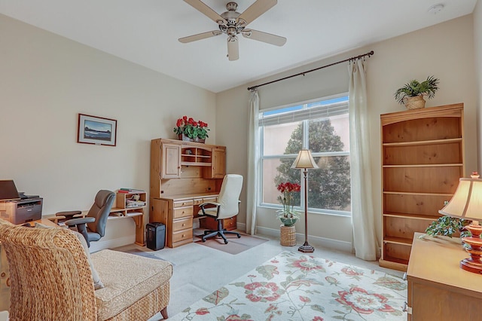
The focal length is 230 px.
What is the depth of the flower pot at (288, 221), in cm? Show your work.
Endpoints: (280, 219), (297, 219)
Physical size: about 27.8 cm
Apparent size = 297 - 280 = 17 px
Depth = focal length * physical size / apparent size = 230 * 27.8 / 17 = 376.1 cm
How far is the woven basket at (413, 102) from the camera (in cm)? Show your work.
Endpoints: (404, 104), (425, 101)
Physical size: about 25.3 cm
Apparent size = sqrt((425 - 404)^2 + (104 - 101)^2) = 21 px
Depth = focal length * physical size / apparent size = 230 * 25.3 / 21 = 277.1 cm
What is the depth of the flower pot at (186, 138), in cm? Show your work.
Endpoints: (177, 136), (194, 140)
Physical size: about 33.1 cm
Apparent size = sqrt((194 - 177)^2 + (140 - 136)^2) = 17 px
Depth = focal length * physical size / apparent size = 230 * 33.1 / 17 = 447.8 cm
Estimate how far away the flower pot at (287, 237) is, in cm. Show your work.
Endpoints: (287, 226), (287, 246)
Physical size: about 33.0 cm
Apparent size = 246 - 226 = 20 px
Depth = focal length * physical size / apparent size = 230 * 33.0 / 20 = 379.5 cm
